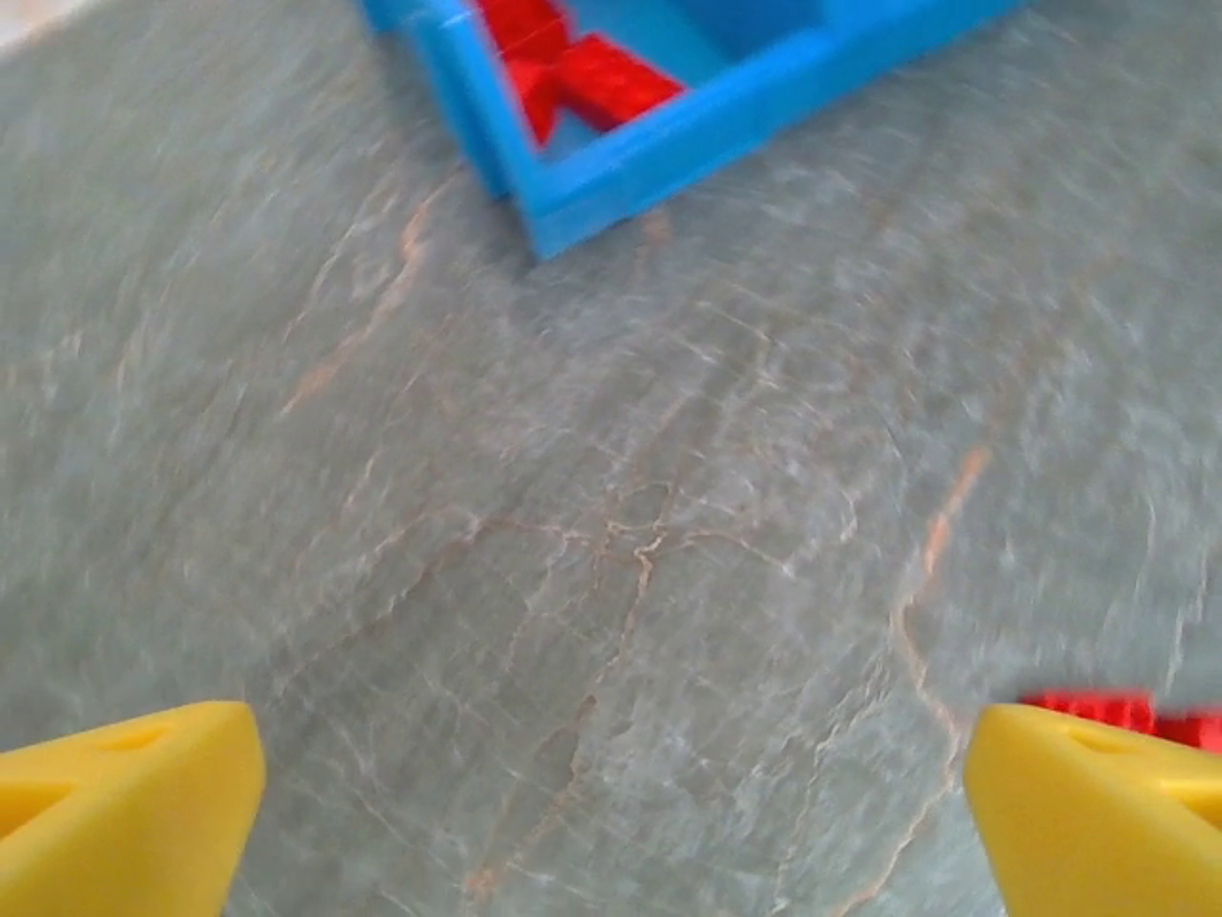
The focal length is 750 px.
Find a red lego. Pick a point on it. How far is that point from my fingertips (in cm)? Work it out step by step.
Where the fingertips would meet: pixel (611, 738), depth ≈ 9.4 cm
Red lego: pixel (608, 85), depth ≈ 34.4 cm
Ahead = object depth − fingertip depth = 34.4 − 9.4 = 25.0 cm
Right of the fingertips ≈ 0.2 cm
Down from the fingertips ≈ -20.7 cm
Distance = √(ahead² + right² + down²) = √(25.0² + 0.2² + (-20.7)²) = 32.5 cm
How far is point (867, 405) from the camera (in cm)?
29.7
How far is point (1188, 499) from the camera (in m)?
0.271
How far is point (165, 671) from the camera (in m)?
0.284
